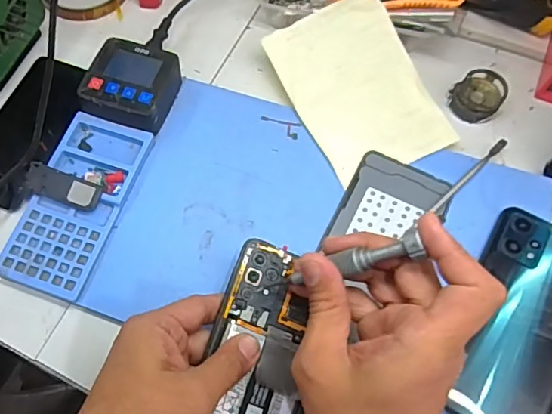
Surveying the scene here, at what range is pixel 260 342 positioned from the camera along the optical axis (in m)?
0.34

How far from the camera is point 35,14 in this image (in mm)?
447

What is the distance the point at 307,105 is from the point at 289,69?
35 millimetres

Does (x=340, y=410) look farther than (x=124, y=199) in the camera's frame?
No

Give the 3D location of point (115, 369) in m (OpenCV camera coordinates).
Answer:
(-0.091, 0.091, 0.281)

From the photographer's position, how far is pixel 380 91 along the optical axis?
463 millimetres

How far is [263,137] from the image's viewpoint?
1.460ft

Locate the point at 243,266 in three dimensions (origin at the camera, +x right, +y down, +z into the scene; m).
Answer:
(-0.024, 0.040, 0.353)

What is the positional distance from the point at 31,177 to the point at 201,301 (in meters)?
0.17

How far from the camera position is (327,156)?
1.445ft

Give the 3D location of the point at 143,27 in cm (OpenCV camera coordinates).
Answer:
(-13.2, -17.5, 50.3)

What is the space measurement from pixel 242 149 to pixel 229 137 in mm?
15

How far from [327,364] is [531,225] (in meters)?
0.22

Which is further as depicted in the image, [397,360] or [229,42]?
[229,42]

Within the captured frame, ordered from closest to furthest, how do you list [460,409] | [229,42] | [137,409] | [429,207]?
1. [137,409]
2. [460,409]
3. [429,207]
4. [229,42]

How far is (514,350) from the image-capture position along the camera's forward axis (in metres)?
0.38

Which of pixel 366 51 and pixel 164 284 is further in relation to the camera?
pixel 366 51

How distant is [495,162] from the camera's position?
0.46 m

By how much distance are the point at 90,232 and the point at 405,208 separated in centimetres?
24.2

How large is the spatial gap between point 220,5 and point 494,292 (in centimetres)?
37.7

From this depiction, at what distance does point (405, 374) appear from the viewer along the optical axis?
10.32 inches

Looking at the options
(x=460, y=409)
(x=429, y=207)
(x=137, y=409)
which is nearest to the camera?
(x=137, y=409)

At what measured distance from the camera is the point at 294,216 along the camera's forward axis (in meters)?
0.41
